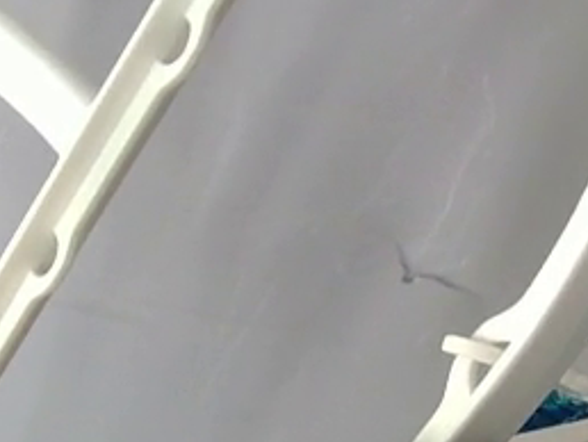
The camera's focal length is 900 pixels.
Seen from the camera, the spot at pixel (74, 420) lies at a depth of 65.3 cm.
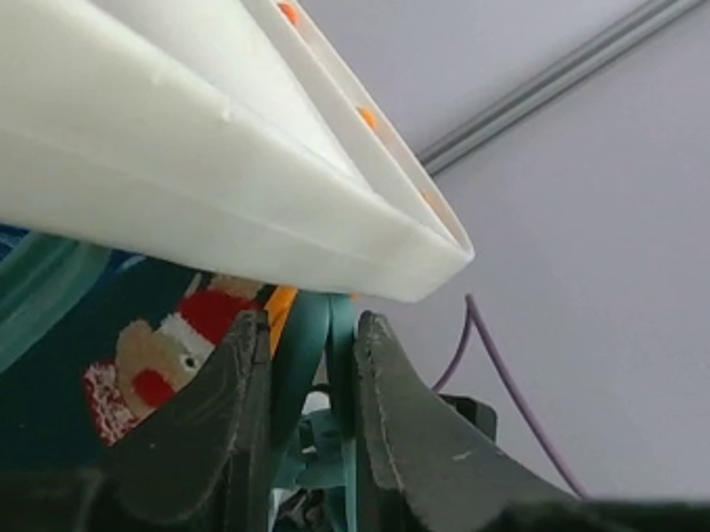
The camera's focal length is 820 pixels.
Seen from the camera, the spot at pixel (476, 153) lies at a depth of 104.3 cm.
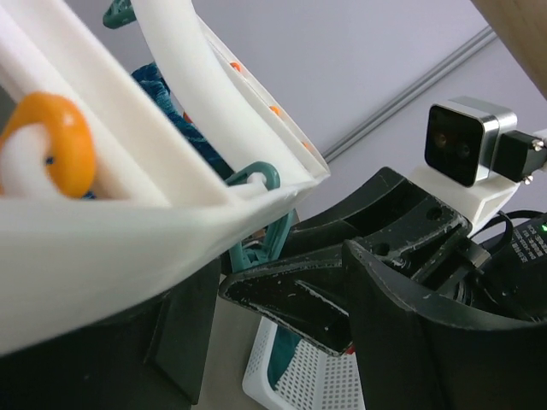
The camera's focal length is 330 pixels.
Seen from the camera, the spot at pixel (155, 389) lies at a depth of 7.6 cm.
